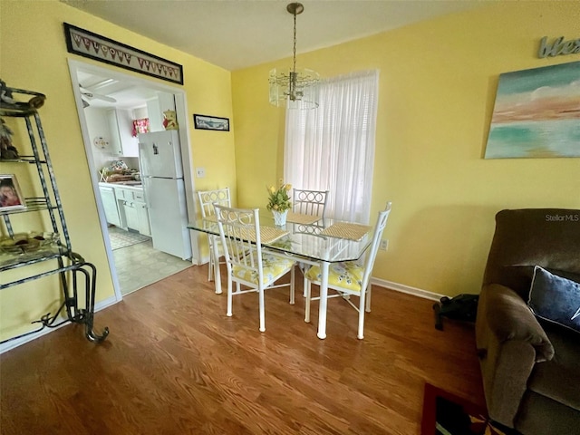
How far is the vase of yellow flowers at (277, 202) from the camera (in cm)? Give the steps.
Opposite edges: (282, 183), (282, 226)
Real size ~ 38.9 cm
Apparent size = 226 - 183 = 43 px
Focal length ~ 240 px
Depth = focal length * real size / apparent size = 240 * 38.9 / 43 = 217.1 cm
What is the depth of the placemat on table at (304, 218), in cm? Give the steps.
Opposite edges: (288, 214), (320, 220)
Real size ~ 33.4 cm
Apparent size = sqrt((320 - 288)**2 + (220 - 214)**2) = 33 px
Depth = focal length * real size / apparent size = 240 * 33.4 / 33 = 242.9 cm
